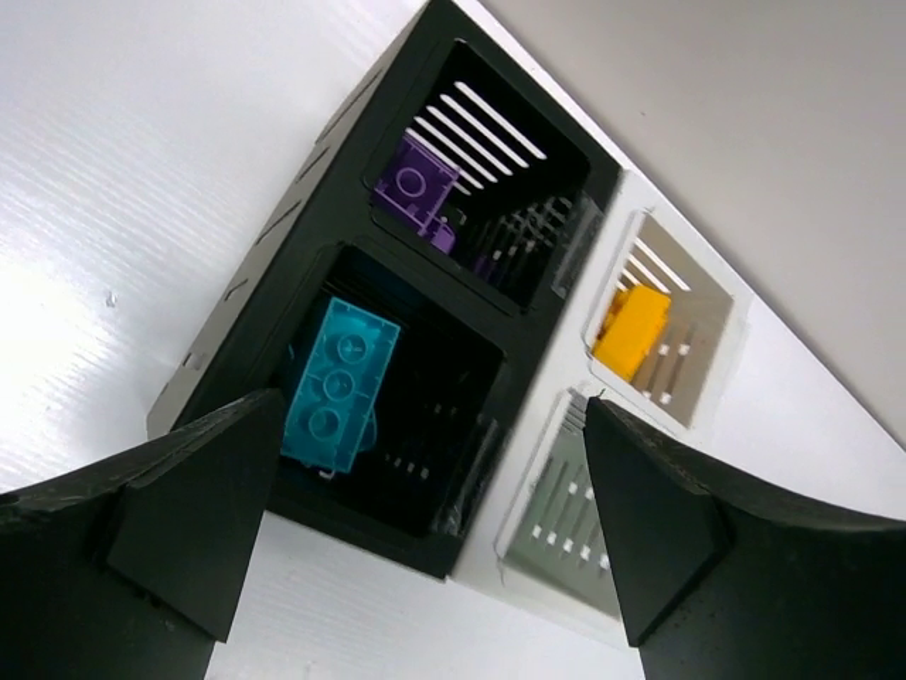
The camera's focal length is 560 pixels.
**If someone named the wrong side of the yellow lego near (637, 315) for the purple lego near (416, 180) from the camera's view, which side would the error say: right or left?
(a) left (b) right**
b

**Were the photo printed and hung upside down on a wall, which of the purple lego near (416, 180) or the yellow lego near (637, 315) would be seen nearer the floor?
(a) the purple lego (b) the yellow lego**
a

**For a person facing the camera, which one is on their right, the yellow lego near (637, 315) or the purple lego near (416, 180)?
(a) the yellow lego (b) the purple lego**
b

